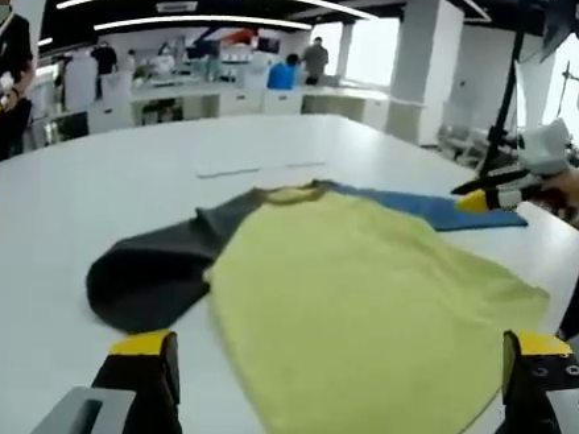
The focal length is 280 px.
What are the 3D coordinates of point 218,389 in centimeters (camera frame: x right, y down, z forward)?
(-6.1, 13.2, 18.4)

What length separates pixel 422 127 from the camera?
12.044 ft

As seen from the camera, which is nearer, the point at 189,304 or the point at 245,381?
the point at 245,381

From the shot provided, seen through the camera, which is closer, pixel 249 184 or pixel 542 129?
pixel 542 129

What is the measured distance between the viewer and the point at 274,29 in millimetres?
5525

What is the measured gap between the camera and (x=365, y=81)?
4934 mm

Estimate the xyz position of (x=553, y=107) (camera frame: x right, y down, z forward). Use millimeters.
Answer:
(3783, -1684, 2493)

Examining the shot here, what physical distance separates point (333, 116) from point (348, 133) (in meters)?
0.330

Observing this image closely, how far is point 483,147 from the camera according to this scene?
1984 mm

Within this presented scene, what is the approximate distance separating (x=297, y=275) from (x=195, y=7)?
637.0 cm

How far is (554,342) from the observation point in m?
0.064

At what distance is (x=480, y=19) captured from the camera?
117.06 inches

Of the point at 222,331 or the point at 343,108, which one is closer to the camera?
the point at 222,331

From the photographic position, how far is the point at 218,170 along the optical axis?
56.7cm

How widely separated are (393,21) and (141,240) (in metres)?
5.649

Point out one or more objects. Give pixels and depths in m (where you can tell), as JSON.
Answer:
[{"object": "dark grey sleeve", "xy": [149, 273], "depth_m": 0.275}, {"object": "white bench", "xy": [24, 236]}, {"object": "yellow-green shirt", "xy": [354, 315], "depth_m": 0.256}]

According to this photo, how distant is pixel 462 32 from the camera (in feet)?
11.270

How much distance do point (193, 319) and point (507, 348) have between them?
248mm
